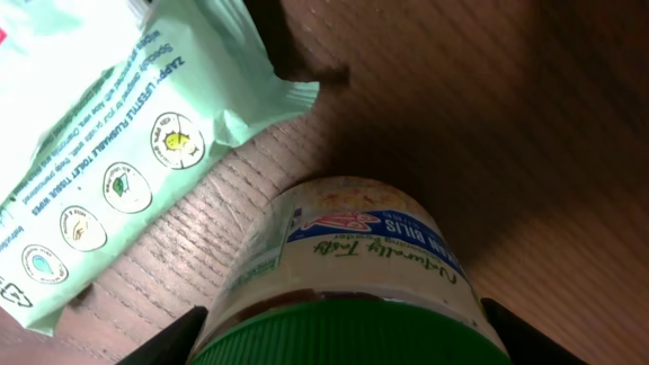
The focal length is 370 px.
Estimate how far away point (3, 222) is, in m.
0.094
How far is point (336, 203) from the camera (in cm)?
9.4
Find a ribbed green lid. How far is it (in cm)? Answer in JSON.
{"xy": [348, 350], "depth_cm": 5.6}
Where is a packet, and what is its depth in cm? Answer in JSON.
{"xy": [180, 103], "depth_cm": 7.6}
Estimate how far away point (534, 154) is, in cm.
11.1
